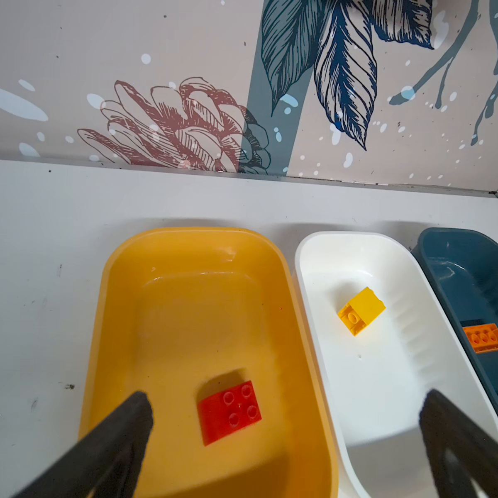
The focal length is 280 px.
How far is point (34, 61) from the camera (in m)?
0.31
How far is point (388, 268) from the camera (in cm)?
36.8
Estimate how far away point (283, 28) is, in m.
0.34
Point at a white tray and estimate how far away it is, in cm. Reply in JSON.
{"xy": [383, 388], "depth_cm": 30.5}
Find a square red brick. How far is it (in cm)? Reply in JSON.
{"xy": [230, 412], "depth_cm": 23.5}
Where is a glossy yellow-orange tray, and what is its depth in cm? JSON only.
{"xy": [128, 302], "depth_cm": 26.8}
